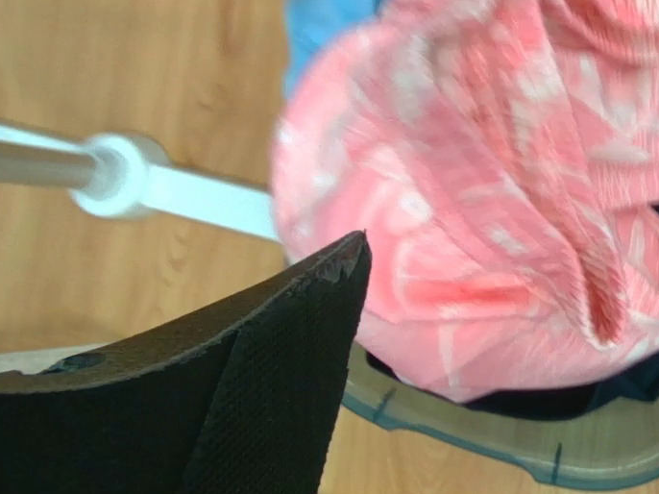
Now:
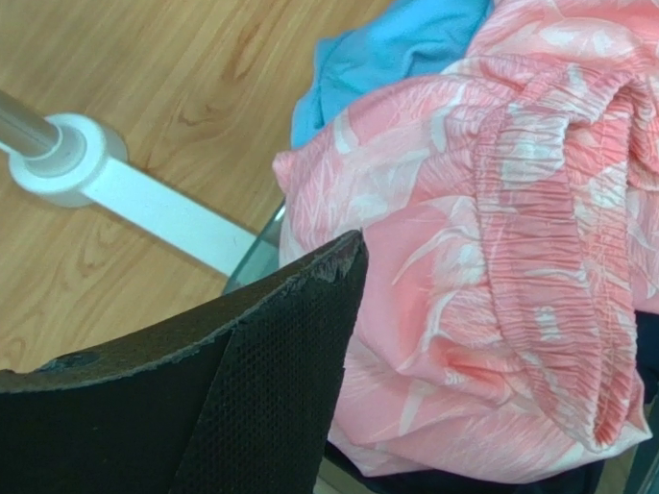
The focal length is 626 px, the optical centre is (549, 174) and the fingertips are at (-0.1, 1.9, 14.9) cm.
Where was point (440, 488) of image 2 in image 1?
[534, 396]
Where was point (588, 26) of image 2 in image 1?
out of view
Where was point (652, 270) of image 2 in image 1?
out of view
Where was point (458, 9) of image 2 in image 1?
out of view
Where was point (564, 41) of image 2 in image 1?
out of view
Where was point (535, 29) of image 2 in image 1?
out of view
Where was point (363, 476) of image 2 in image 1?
[459, 403]
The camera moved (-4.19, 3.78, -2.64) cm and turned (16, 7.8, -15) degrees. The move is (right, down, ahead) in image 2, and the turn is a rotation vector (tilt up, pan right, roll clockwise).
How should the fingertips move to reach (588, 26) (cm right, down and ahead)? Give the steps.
Match in image 1: out of view, so can't triangulate
Depth by eye: about 35.6 cm
Right of the camera = (x - centre x) * depth / focal length = (588 - 549) * 35.6 / 626 = 2.2 cm
Down from the camera = (y - centre y) * depth / focal length = (26 - 174) * 35.6 / 626 = -8.4 cm
Offset = (right, down, depth) - fingertips = (2.2, -8.4, 35.6) - (-0.1, 1.9, 14.9) = (2.3, -10.3, 20.7) cm
Would closing now pinch that exact spot? no
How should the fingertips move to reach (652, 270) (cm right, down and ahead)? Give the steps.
Match in image 1: out of view, so can't triangulate
Depth by eye: about 33.5 cm
Right of the camera = (x - centre x) * depth / focal length = (652 - 549) * 33.5 / 626 = 5.5 cm
Down from the camera = (y - centre y) * depth / focal length = (270 - 174) * 33.5 / 626 = 5.1 cm
Offset = (right, down, depth) - fingertips = (5.5, 5.1, 33.5) - (-0.1, 1.9, 14.9) = (5.6, 3.2, 18.6) cm
Would closing now pinch that exact spot? no
